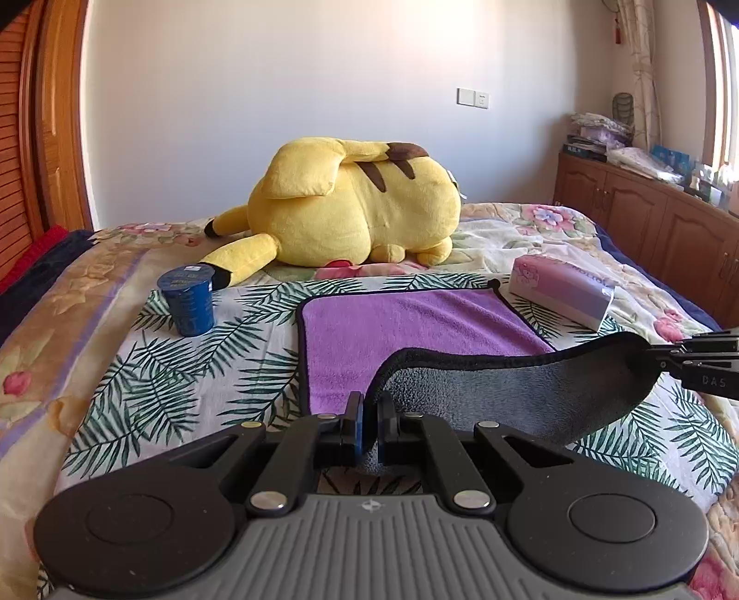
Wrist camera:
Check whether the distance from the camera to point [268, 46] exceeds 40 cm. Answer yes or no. Yes
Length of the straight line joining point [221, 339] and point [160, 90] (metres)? 1.441 m
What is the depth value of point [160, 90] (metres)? 1.024 m
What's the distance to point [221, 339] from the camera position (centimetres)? 34.4 cm
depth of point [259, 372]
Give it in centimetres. 30.5 cm
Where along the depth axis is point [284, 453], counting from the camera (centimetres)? 7.8 cm
